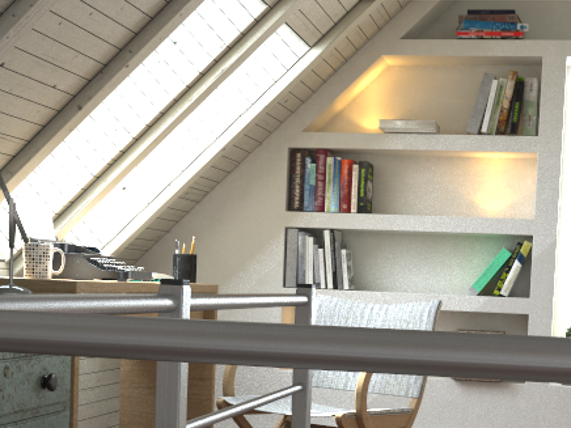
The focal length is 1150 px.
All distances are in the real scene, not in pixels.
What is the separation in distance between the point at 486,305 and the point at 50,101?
215 centimetres

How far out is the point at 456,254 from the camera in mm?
4920

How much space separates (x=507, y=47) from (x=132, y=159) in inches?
66.5

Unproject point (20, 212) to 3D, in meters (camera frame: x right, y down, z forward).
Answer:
(-0.89, 0.00, 3.95)

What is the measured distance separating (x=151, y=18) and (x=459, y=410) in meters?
2.21

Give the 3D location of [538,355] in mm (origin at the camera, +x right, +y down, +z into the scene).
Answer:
(125, 70, 560)

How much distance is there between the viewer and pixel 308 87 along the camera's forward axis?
480 cm

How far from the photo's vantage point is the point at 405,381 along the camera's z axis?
371cm

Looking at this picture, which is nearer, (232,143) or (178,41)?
(178,41)

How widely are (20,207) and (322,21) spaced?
127cm

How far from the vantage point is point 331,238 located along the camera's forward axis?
191 inches

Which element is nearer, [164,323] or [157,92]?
[164,323]

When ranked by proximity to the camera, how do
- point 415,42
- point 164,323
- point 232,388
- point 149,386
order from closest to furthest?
point 164,323 < point 232,388 < point 149,386 < point 415,42

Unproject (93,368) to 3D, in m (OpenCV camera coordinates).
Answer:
(-0.78, 0.63, 4.69)

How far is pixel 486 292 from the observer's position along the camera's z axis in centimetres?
487

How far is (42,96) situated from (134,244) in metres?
1.68

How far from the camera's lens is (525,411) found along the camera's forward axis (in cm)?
461

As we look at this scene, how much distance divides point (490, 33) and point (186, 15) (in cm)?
181

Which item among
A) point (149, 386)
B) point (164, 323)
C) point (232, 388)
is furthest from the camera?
point (149, 386)

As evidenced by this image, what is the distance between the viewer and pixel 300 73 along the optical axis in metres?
4.43

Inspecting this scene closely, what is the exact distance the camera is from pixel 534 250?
4643mm

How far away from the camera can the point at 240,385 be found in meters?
4.89

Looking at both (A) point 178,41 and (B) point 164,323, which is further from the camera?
(A) point 178,41
